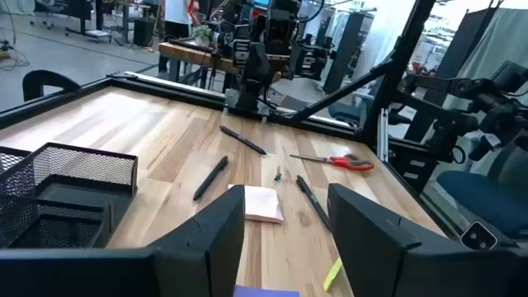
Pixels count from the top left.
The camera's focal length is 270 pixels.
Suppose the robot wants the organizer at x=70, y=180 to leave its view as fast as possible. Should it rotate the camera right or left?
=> right
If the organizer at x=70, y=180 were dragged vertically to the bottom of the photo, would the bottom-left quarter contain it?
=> yes
